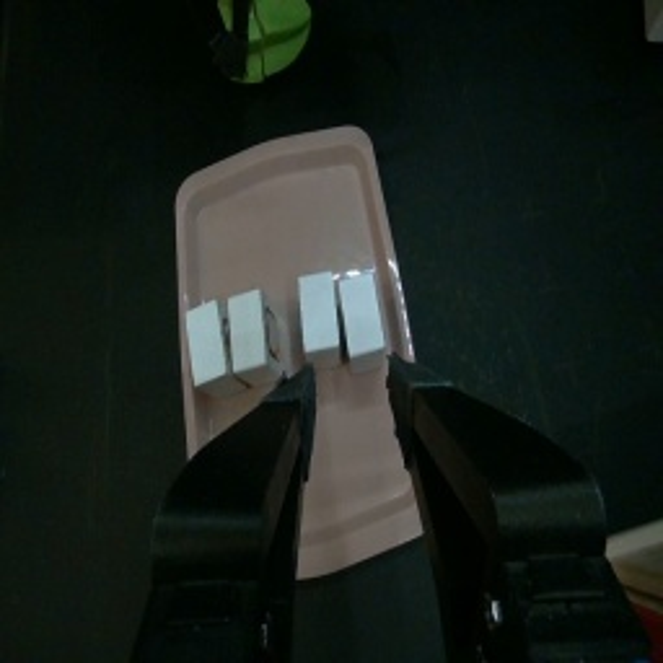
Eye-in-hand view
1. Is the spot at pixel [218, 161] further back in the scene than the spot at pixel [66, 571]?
Yes
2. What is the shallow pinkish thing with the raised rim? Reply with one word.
Tray
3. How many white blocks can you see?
There are four white blocks.
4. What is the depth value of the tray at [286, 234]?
I'd estimate 296 mm.
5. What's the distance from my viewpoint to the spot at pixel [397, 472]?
Estimated at 246 mm.
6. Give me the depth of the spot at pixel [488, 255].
It's about 277 mm away.
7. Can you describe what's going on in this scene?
A pair of black gripper fingers reaches over a pale pink tray holding some white blocks. The tray rests on a dark surface, and part of a bright green object shows near the top. The lighting is quite dim.
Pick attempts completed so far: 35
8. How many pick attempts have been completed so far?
35 pick attempts
